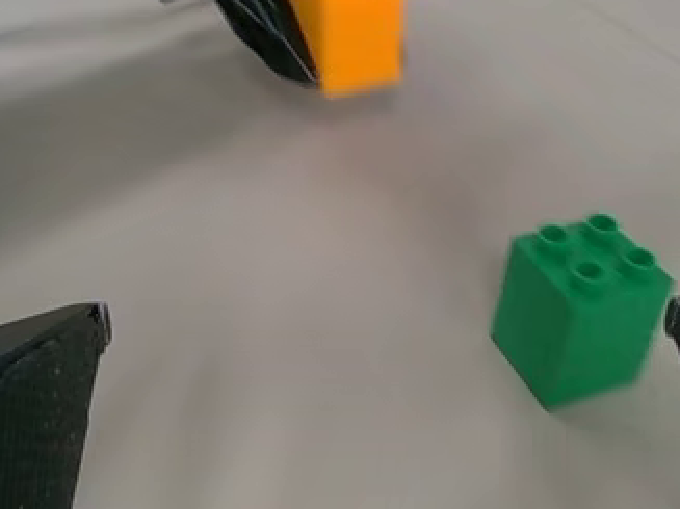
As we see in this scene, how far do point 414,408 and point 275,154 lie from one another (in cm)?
13.4

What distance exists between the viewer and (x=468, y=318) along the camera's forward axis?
25.4 centimetres

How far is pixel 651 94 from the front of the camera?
37.7 centimetres

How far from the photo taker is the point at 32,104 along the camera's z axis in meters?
0.352

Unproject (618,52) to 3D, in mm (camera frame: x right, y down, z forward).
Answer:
(141, -102, 412)

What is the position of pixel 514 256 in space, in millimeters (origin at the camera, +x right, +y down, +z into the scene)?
(47, 1, 222)

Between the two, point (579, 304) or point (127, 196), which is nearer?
point (579, 304)

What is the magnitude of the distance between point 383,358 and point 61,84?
21.3 centimetres

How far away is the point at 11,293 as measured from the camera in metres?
0.261

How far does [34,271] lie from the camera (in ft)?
0.884

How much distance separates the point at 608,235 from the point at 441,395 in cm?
6.3

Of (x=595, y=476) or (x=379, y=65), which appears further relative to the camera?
(x=379, y=65)

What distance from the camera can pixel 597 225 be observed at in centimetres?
22.4

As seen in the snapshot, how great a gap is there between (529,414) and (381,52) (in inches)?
6.33

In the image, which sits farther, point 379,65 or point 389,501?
point 379,65

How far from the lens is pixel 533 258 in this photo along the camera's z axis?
214 mm

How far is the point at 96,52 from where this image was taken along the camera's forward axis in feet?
1.277

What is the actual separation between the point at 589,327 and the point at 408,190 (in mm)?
114

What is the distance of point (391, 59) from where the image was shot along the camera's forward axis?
1.071 ft

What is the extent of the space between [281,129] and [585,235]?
0.153 metres

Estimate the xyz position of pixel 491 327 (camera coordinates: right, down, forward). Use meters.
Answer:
(0.046, 0.022, 0.250)
